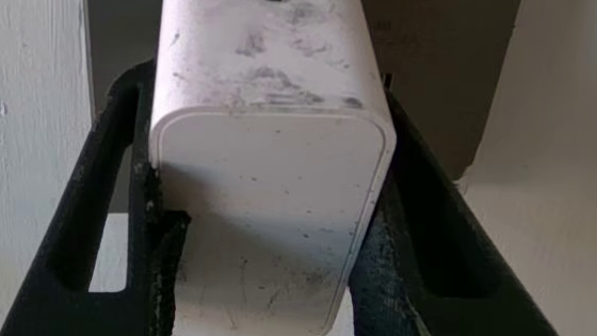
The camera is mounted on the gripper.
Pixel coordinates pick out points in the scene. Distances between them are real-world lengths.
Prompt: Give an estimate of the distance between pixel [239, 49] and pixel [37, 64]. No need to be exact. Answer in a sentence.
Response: The segment joining pixel [239, 49] and pixel [37, 64] has a length of 3 inches.

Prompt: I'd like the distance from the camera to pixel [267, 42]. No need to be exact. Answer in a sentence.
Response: Measured from the camera, pixel [267, 42] is 4 inches away.

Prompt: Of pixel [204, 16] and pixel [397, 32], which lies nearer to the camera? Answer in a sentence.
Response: Comparing pixel [204, 16] with pixel [397, 32], the nearer to the camera is pixel [204, 16].

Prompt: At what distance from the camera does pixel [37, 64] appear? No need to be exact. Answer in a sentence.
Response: Along the camera's viewing axis, pixel [37, 64] is 6 inches out.

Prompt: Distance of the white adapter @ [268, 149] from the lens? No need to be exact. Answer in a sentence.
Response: From where the picture was taken, the white adapter @ [268, 149] is about 4 inches away.

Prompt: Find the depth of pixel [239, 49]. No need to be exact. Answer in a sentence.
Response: The camera depth at pixel [239, 49] is 4 inches.

